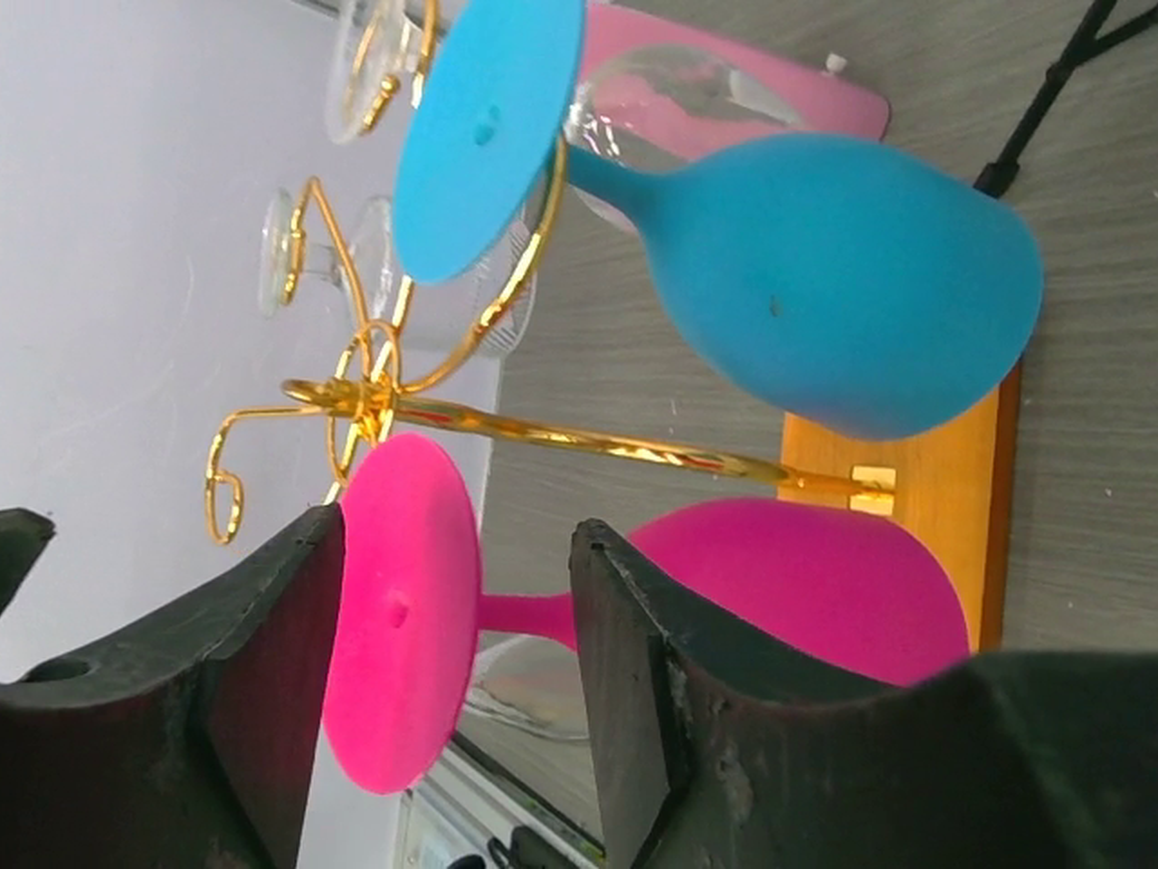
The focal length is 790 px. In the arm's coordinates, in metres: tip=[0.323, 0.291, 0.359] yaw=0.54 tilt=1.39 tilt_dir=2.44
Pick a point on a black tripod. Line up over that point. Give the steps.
Black tripod: pixel (1086, 46)
Spot straight below the gripper: (840, 572)
Gap right in the image ≈ 0.025 m
Gap up in the image ≈ 0.254 m
Image right, in the arm's axes = (cos(yaw), sin(yaw)) = (cos(0.54), sin(0.54)) = (0.858, 0.514)
Image up, in the arm's axes = (-sin(yaw), cos(yaw)) = (-0.514, 0.858)
Move = gap right × image right + gap up × image up = 0.025 × (0.858, 0.514) + 0.254 × (-0.514, 0.858) = (-0.109, 0.231) m
Target = tip + move = (0.323, 0.291) + (-0.109, 0.231) = (0.214, 0.522) m
Distance to move = √((-0.109)² + 0.231²) = 0.255 m
Lined up before the move (within 0.02 m)? 0.255 ≥ 0.02, so no
